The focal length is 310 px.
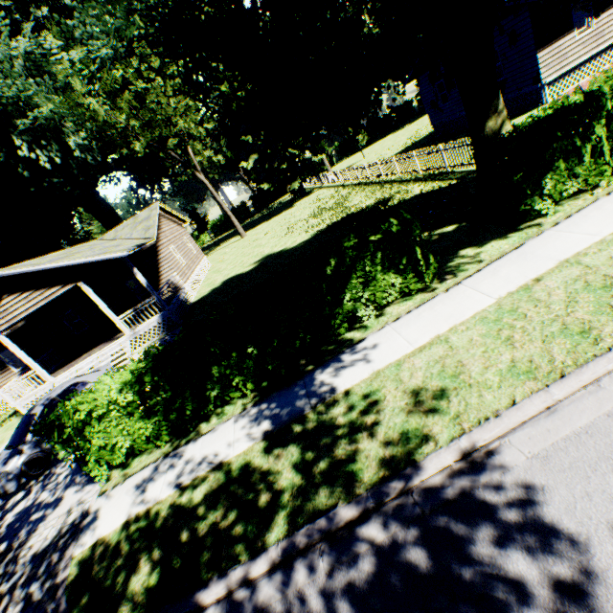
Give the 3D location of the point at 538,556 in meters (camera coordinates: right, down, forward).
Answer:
(2.13, 2.29, 2.81)

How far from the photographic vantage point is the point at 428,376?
5.01m

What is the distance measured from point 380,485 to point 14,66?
41.7 meters

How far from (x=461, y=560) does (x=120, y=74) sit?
32164mm

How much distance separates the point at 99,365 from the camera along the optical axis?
53.1 feet

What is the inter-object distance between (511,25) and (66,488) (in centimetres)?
2608

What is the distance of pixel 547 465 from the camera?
334 cm

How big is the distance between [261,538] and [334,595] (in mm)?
1238

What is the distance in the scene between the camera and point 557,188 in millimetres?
6871

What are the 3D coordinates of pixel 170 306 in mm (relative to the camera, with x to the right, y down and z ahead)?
(-7483, -26, 16922)

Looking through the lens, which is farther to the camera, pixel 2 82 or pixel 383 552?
pixel 2 82

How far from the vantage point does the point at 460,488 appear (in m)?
3.57

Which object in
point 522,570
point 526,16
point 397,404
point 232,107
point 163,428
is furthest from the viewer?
point 232,107

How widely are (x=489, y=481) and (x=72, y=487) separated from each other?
1002 cm

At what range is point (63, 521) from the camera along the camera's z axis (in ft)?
23.2

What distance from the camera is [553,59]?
1511 centimetres

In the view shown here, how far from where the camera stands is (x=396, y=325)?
6.63 m

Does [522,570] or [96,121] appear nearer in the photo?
[522,570]

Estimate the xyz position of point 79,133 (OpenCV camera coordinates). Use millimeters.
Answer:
(-20712, -15741, 27906)

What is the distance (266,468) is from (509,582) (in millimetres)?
3462

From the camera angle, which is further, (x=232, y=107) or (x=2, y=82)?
(x=232, y=107)

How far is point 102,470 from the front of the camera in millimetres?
7516

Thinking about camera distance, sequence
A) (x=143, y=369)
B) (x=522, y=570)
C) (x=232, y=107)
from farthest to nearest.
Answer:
(x=232, y=107) > (x=143, y=369) > (x=522, y=570)
